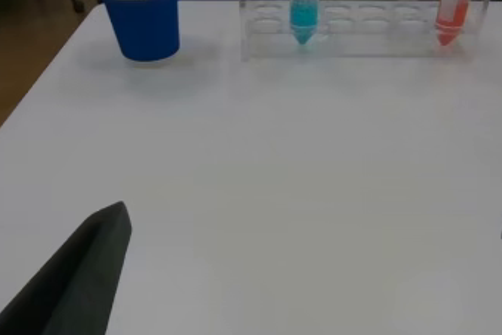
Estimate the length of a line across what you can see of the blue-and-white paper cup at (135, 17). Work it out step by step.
Physical size ≈ 6.3 cm
Endpoints: (110, 19), (178, 15)
Apparent size = √((178 - 110)² + (19 - 15)²) = 68 px
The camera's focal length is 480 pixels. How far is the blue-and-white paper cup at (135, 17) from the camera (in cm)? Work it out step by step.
Depth = focal length · physical size / apparent size = 480 · 6.3 / 68 = 44.5 cm
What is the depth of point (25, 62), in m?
2.048
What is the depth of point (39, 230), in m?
0.316
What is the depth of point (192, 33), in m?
0.533
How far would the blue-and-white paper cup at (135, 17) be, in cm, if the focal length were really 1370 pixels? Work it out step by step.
Depth = focal length · physical size / apparent size = 1370 · 6.3 / 68 = 126.9 cm
